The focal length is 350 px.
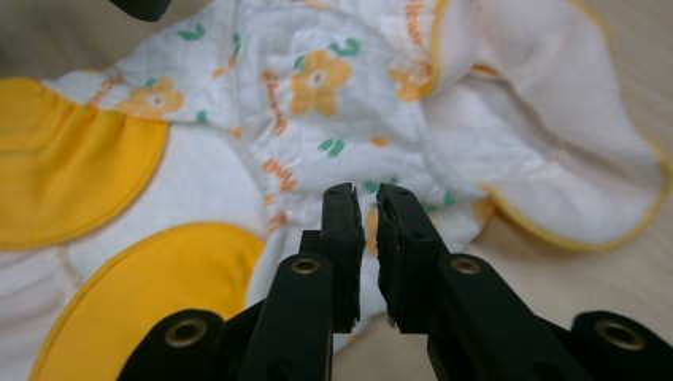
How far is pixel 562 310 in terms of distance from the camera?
0.133 m

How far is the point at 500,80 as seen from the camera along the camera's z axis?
179 mm

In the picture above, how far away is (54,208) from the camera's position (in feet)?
0.496

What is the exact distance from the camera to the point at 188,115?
0.550 ft

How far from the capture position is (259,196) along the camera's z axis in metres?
0.148

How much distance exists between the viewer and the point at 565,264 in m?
0.140

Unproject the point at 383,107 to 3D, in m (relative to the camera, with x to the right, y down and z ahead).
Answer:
(0.018, -0.032, 0.134)

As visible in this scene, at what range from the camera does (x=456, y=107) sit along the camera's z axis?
17.3 cm

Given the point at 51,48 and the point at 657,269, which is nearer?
the point at 657,269

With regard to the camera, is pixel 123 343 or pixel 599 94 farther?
pixel 599 94

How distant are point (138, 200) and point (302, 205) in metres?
0.081

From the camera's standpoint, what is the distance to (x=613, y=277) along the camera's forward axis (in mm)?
138

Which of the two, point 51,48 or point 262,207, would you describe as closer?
point 262,207

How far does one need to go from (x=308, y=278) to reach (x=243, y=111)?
0.370 ft

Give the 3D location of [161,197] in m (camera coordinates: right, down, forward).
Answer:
(-0.078, 0.003, 0.153)

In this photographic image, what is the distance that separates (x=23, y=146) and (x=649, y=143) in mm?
295

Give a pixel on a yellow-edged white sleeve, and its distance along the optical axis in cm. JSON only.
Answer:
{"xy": [556, 159], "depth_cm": 16.0}

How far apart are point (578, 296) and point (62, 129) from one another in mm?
242
